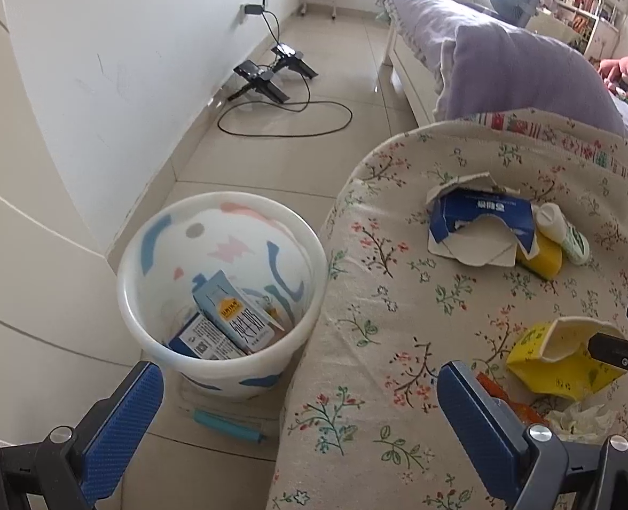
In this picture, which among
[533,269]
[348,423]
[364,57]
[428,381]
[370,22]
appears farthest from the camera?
[370,22]

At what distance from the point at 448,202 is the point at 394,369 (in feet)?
0.547

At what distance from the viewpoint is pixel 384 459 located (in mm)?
179

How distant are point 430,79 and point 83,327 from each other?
1.048 m

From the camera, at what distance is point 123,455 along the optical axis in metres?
0.066

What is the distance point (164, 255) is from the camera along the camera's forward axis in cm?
32.2

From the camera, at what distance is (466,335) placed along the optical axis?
0.242m

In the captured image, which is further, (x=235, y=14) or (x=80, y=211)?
(x=235, y=14)

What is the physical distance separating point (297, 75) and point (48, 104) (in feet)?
3.844

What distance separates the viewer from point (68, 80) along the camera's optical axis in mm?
324

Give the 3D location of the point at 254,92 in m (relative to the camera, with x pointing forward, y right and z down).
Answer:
(1.107, -0.215, -0.610)

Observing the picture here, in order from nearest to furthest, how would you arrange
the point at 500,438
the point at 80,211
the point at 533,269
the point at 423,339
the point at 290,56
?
1. the point at 500,438
2. the point at 423,339
3. the point at 533,269
4. the point at 80,211
5. the point at 290,56

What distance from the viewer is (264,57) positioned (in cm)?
134.0

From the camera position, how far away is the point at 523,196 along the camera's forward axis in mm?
323

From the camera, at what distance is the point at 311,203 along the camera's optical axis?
2.554 feet

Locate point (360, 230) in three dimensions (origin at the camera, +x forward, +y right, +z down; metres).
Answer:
(0.293, 0.042, -0.022)

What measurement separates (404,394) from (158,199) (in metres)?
0.689

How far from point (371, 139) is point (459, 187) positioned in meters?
0.773

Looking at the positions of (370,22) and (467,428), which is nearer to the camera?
(467,428)

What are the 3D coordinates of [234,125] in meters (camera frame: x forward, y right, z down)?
(0.968, -0.251, -0.416)

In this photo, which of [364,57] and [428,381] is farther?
[364,57]

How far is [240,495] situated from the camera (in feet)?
1.263

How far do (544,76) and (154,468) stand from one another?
75.8 centimetres
